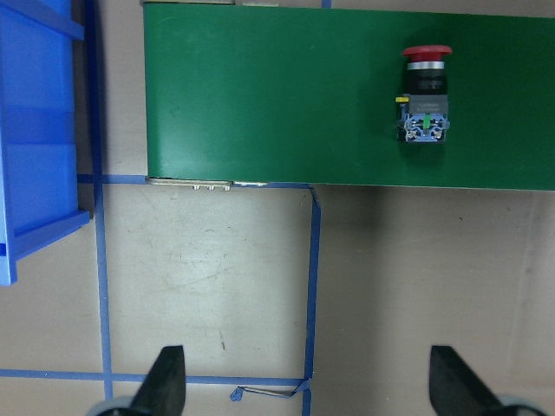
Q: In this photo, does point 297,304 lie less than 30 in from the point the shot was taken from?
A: yes
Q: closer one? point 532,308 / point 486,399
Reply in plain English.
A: Point 486,399 is in front.
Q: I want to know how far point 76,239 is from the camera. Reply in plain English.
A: 17.8 in.
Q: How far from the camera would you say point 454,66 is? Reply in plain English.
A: Around 13.9 in.
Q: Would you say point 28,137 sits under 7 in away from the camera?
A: no
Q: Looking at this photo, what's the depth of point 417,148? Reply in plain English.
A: 14.4 in.
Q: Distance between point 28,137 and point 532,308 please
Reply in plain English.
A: My estimate is 21.8 in.
